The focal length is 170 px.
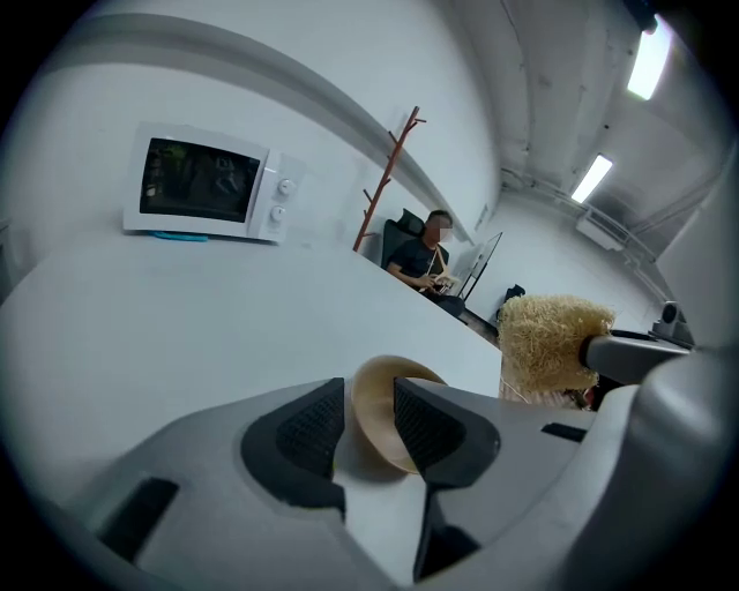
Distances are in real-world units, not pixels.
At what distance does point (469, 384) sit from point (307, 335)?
0.912ft

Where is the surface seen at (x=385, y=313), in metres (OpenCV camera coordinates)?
(0.035, 0.043, 0.388)

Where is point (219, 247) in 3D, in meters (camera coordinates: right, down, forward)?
(-0.350, -0.110, 0.328)

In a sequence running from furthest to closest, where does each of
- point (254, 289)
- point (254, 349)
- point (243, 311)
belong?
point (254, 289)
point (243, 311)
point (254, 349)

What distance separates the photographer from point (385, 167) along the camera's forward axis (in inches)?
43.09

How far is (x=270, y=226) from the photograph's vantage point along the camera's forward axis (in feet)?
1.405

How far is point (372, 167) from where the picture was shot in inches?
40.62

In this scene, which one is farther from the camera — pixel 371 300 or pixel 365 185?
pixel 365 185

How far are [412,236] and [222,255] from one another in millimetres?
1367

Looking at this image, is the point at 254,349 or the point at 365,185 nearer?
the point at 254,349

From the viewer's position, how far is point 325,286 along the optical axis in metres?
0.383

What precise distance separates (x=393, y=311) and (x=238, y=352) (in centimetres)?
32.6

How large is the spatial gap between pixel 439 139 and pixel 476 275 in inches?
91.33

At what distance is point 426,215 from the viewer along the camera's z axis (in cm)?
175.7

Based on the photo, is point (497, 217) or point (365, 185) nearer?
point (365, 185)

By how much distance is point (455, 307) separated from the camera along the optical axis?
0.995m

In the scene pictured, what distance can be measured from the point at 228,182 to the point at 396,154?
0.923m

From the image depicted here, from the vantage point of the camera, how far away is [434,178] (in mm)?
1311

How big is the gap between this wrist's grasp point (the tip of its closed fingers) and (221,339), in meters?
0.184

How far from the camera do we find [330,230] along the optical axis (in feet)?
3.598

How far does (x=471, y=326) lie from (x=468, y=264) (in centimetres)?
141.2

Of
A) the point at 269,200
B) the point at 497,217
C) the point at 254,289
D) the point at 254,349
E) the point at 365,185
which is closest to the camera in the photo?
the point at 254,349

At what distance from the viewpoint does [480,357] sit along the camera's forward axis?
1.217 ft

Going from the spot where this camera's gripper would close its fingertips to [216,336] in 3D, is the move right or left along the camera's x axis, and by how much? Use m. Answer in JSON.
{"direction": "left", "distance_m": 0.184}

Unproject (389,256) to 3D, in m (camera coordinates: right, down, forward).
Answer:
(0.158, -0.293, 1.335)

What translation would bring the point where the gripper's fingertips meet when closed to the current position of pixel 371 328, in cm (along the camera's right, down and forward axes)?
(-0.5, 0.8, 20.2)

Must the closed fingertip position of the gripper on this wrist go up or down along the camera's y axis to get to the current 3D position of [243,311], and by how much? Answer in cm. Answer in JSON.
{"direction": "up", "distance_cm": 3.0}
